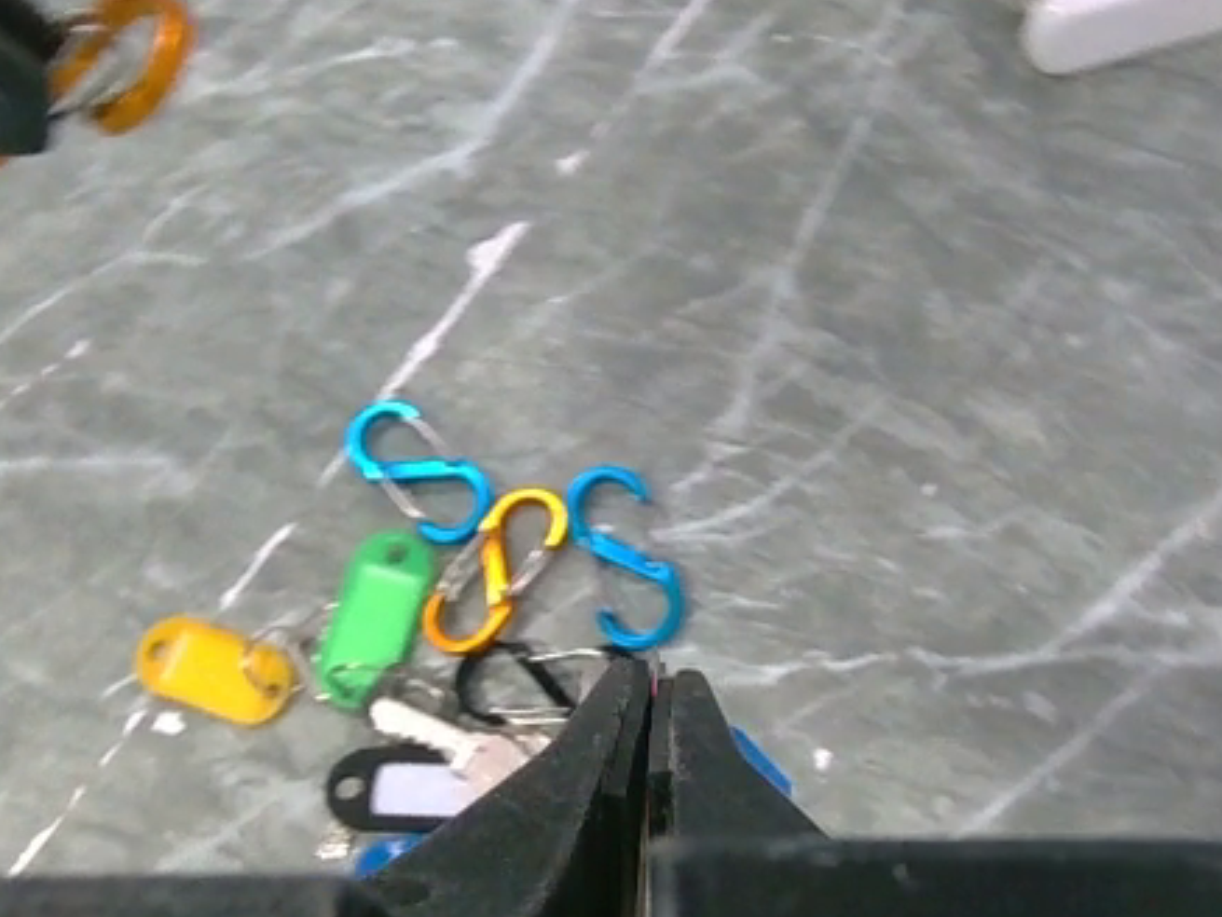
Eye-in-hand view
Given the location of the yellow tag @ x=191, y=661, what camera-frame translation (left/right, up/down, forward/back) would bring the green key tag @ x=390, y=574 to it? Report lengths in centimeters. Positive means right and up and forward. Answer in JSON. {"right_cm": -5.6, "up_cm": -2.4, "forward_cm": 0.3}
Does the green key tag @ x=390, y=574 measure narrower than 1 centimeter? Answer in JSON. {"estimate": false}
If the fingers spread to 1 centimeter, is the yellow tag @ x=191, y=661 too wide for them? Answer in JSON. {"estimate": true}
